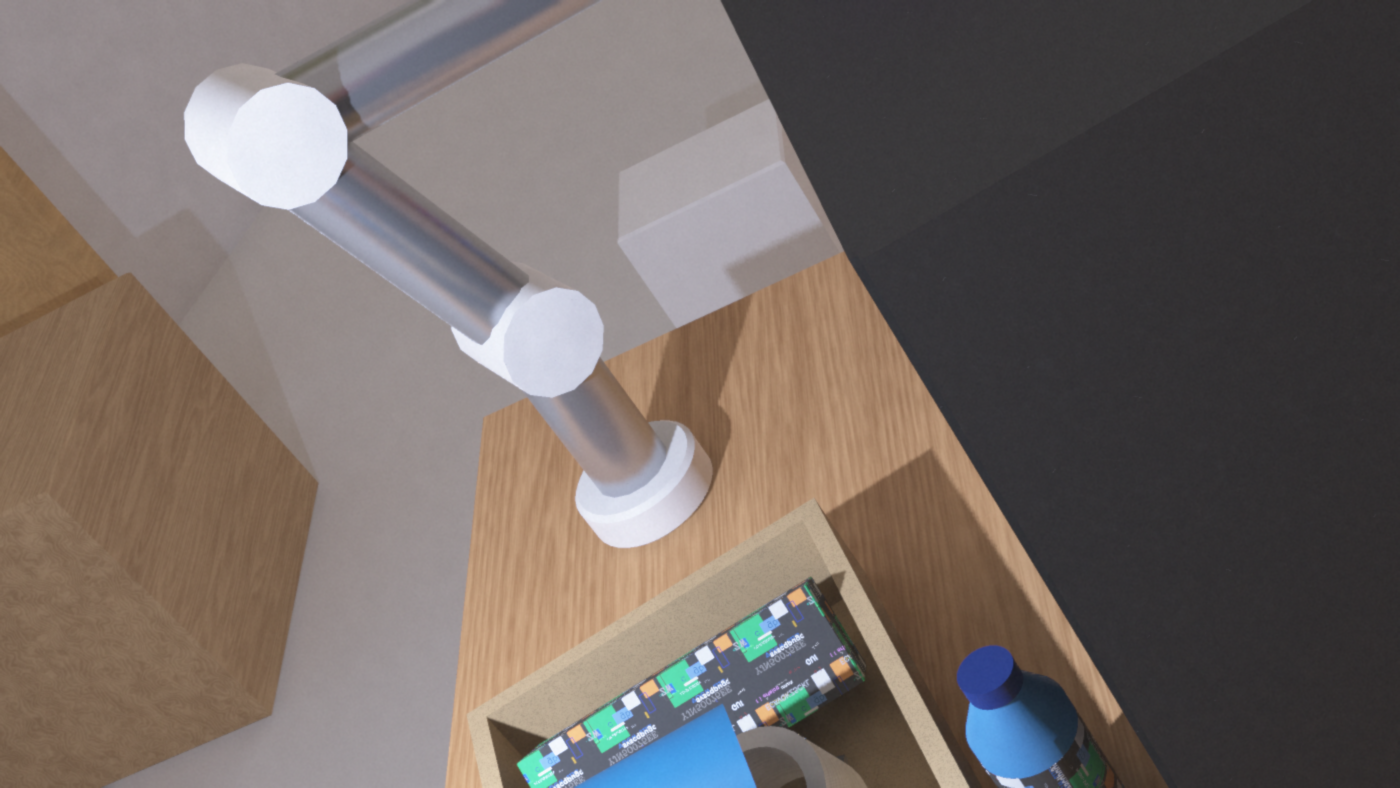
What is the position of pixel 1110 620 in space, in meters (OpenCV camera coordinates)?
(0.162, 0.089, 0.765)

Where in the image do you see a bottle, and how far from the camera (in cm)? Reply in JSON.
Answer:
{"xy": [1028, 727], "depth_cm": 95.3}

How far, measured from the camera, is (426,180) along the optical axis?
3665 mm

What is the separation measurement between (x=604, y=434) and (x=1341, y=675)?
64.3 cm

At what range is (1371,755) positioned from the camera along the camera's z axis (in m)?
0.835

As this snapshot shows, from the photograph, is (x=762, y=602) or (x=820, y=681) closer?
(x=820, y=681)

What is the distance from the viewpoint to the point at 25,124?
11.565 ft

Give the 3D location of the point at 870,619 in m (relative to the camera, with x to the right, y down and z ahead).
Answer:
(0.097, 0.129, 1.105)

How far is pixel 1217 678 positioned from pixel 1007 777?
20.0 centimetres

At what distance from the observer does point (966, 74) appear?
2.320ft

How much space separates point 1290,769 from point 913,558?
427 millimetres

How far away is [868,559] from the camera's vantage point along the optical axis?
4.125 feet

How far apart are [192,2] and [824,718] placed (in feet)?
10.076

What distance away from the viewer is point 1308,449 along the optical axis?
28.92 inches

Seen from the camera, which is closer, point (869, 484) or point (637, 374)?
point (869, 484)

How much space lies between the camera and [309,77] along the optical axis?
3.847 ft

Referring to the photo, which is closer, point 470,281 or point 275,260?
point 470,281

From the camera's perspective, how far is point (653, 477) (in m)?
1.379
